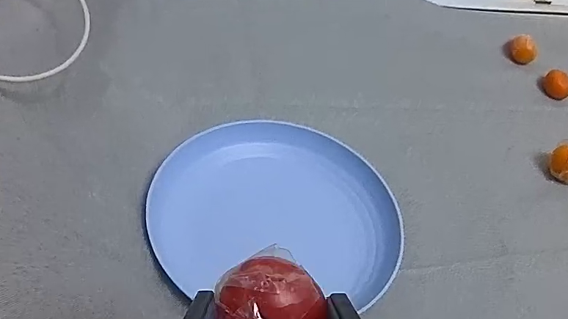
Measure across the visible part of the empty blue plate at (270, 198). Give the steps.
Physical span ~ 19.9 cm
Edges: (146, 201), (401, 222)
Span in pixels = sqrt((401 - 146)**2 + (222 - 201)**2) = 256 px
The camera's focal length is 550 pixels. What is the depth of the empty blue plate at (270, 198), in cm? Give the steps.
Distance = focal length * physical span / span in pixels = 550 * 19.9 / 256 = 42.8 cm
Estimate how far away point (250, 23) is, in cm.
60.6
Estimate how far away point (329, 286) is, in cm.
39.9
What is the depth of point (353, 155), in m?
0.462
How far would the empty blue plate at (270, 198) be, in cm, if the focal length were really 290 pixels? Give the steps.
Distance = focal length * physical span / span in pixels = 290 * 19.9 / 256 = 22.5 cm
